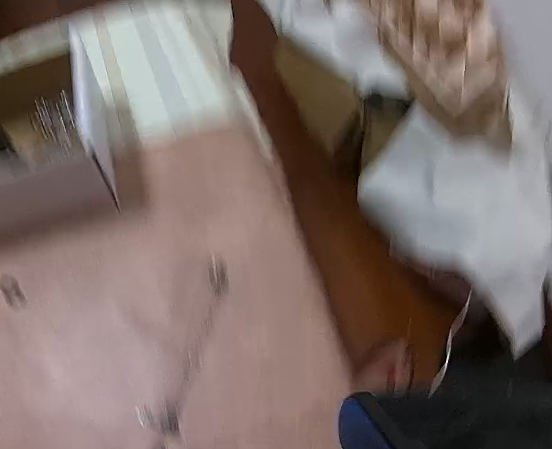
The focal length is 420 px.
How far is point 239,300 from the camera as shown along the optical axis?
0.25 m

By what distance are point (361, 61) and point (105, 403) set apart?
27.29 inches

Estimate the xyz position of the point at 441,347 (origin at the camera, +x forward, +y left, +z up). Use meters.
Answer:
(0.687, -0.308, -0.204)

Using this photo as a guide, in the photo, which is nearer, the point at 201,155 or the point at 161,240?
the point at 161,240

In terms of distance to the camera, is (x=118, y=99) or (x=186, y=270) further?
(x=118, y=99)

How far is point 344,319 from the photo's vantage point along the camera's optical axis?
0.70 metres

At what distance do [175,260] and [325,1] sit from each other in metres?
0.75

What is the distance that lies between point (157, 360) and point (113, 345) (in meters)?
0.03

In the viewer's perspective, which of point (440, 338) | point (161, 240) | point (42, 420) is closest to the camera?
point (42, 420)

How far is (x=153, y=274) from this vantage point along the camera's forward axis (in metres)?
0.25

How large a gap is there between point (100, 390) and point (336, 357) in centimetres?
14.3

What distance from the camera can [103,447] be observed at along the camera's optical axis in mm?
200

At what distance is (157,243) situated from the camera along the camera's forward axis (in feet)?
0.87

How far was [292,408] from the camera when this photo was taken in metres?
0.22

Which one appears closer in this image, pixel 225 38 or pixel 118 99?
pixel 118 99

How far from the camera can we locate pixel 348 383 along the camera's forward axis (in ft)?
0.78

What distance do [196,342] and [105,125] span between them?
7.24 inches

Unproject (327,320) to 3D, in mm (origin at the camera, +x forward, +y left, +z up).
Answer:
(251, -33, -58)

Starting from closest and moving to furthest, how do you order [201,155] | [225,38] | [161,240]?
[161,240] → [201,155] → [225,38]

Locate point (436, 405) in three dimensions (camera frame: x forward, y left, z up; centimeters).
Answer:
(22.7, -10.5, -10.4)

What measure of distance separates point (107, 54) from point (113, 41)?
0.068 ft

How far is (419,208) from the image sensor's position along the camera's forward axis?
642mm

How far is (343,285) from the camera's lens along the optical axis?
0.73 metres
